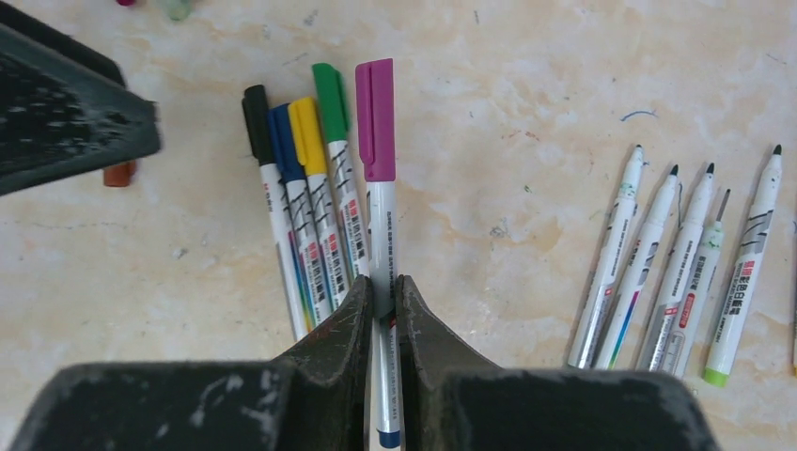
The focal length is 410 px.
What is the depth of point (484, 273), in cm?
21.8
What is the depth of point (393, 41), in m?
0.221
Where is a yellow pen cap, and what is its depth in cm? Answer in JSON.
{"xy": [303, 113], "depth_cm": 20.8}
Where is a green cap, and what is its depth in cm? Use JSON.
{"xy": [333, 108], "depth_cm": 21.0}
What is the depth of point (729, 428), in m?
0.218
